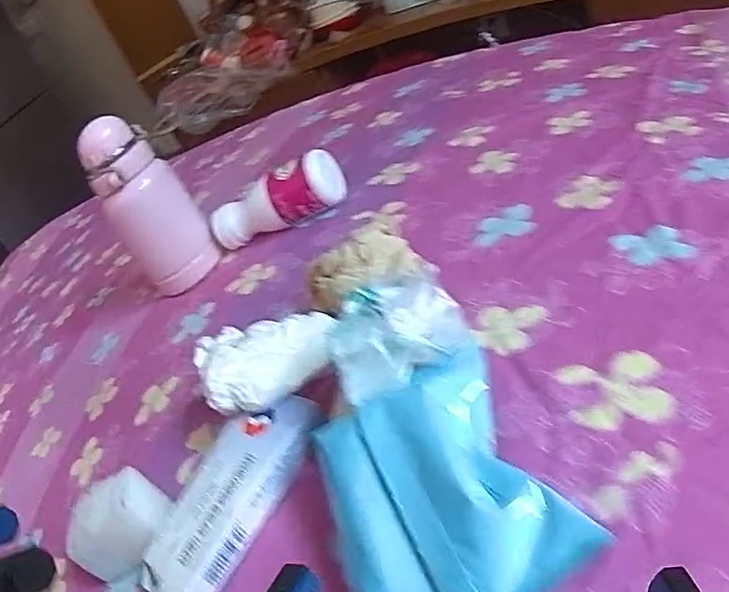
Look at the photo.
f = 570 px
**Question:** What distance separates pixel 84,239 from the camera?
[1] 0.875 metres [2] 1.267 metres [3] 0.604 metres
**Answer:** 1

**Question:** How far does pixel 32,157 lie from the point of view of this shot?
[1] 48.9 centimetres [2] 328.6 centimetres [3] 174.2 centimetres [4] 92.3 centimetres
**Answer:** 3

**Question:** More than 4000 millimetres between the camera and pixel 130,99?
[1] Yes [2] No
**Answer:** 2

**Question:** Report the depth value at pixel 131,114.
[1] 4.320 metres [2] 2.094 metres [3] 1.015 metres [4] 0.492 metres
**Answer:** 2

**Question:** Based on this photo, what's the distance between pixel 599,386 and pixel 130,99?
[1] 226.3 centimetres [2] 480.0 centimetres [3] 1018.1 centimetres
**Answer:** 1

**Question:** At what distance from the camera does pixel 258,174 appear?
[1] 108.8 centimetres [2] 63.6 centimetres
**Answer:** 2

